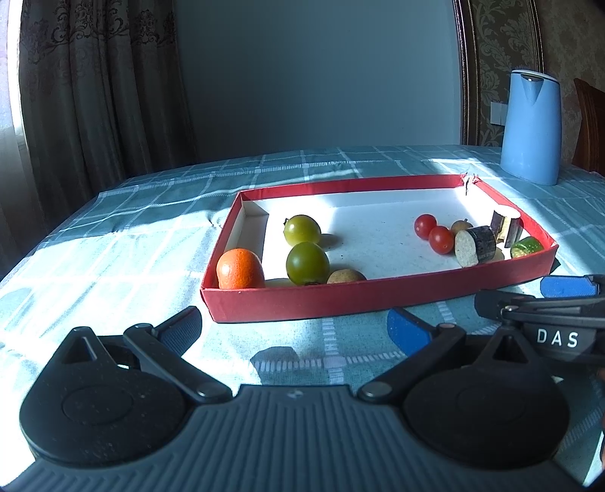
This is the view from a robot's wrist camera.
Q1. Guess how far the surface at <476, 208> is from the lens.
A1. 12.5 inches

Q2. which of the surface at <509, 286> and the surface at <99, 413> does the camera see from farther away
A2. the surface at <509, 286>

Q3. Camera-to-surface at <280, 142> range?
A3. 47.9 inches

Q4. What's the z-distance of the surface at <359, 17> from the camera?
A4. 33.6 inches

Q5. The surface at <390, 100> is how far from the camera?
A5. 39.7 inches

